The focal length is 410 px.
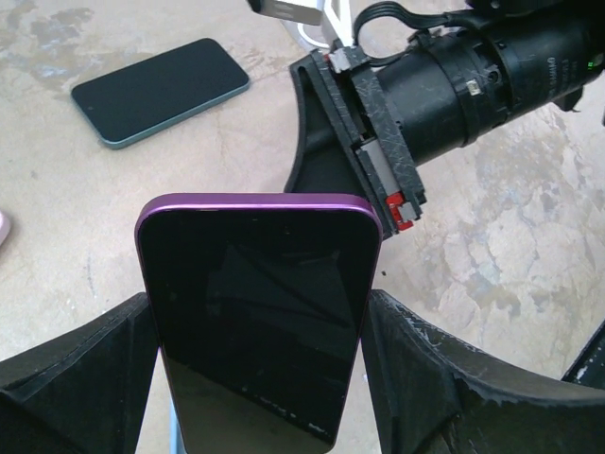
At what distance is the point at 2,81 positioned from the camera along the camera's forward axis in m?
0.330

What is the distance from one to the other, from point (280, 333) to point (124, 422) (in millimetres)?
53

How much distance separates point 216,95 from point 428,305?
25.2 centimetres

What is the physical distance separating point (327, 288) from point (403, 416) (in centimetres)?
4.2

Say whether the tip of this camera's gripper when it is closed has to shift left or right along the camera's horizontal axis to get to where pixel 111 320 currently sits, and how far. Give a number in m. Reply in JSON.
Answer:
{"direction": "left", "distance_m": 0.037}

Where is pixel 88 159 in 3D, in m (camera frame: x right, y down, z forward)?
(-0.170, -0.053, 0.314)

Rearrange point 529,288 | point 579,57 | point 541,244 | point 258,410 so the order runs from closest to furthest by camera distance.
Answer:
point 258,410
point 579,57
point 529,288
point 541,244

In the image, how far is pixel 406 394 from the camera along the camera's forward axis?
9.9 cm

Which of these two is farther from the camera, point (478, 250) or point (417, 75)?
point (478, 250)

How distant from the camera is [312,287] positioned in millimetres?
127

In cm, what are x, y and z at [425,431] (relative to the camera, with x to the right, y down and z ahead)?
(2.6, 4.3, 8.6)

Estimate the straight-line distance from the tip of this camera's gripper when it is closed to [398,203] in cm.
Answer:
9.3

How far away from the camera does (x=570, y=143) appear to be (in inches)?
16.99

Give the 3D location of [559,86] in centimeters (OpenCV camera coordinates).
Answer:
(12.4, -6.8, 20.1)

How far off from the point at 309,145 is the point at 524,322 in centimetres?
23.8

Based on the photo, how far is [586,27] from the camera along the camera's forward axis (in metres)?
0.190

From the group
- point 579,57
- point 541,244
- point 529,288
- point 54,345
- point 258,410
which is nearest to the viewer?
point 54,345

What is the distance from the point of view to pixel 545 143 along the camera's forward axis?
42.4 cm

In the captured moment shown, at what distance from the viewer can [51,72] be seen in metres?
0.345

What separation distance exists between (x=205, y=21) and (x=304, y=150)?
0.284 m

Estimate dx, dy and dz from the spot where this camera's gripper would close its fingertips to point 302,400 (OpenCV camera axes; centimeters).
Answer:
(1.4, 4.0, 0.6)

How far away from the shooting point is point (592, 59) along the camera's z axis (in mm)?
196

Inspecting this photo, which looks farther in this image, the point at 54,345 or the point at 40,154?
the point at 40,154

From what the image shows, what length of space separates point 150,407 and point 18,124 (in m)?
0.247

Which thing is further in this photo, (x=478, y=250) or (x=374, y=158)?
(x=478, y=250)

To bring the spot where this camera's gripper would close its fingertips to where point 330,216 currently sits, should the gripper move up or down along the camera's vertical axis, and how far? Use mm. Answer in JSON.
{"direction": "up", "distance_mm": 29}

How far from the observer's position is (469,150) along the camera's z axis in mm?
398
